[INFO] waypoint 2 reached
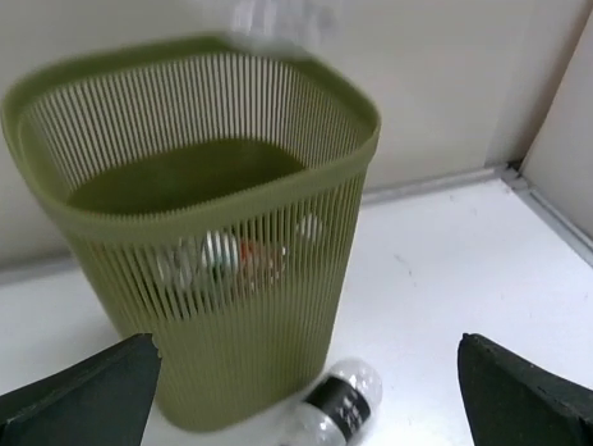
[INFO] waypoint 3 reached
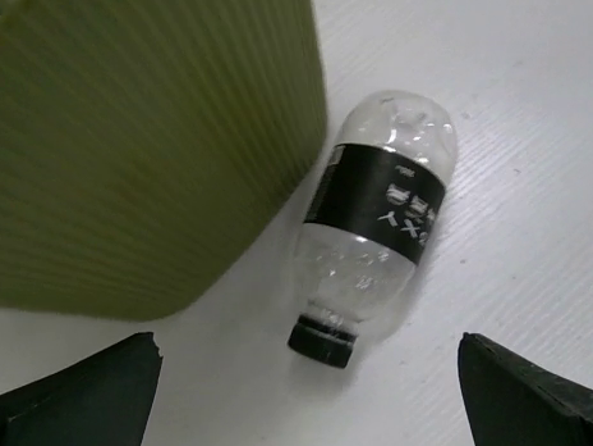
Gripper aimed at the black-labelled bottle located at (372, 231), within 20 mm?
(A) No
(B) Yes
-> A
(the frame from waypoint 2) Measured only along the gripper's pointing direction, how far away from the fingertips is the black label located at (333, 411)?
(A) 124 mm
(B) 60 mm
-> A
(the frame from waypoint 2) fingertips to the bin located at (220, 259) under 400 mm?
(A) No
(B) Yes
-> B
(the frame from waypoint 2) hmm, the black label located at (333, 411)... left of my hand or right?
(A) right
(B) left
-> A
